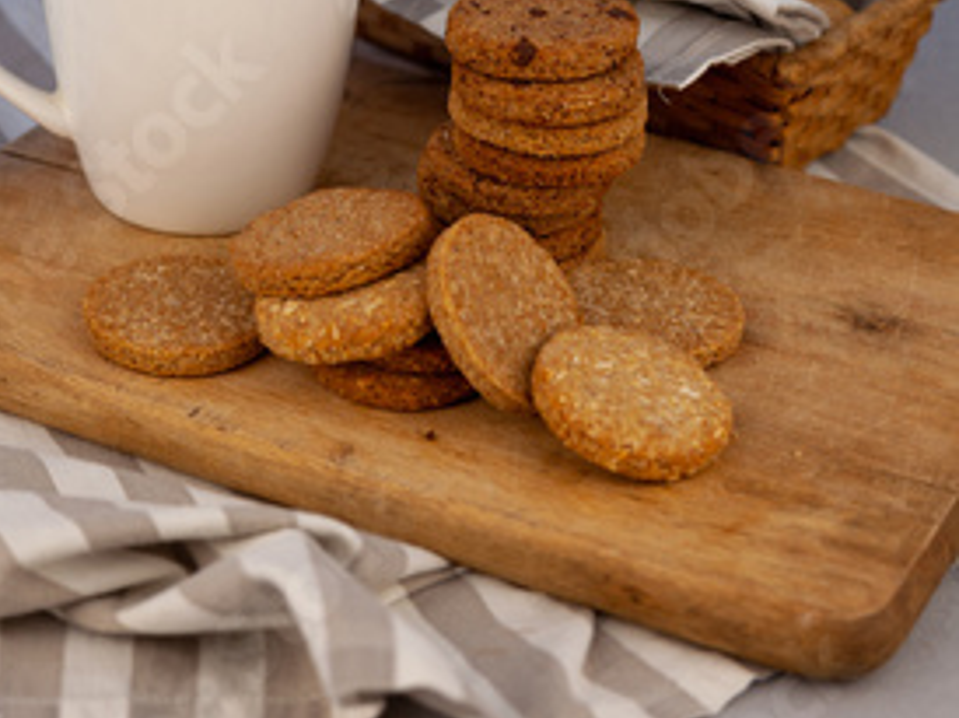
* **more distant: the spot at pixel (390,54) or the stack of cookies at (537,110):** The spot at pixel (390,54).
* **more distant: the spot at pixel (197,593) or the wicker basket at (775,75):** The wicker basket at (775,75).
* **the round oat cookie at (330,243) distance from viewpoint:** 68.1 centimeters.
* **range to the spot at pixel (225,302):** 70.9 centimeters.
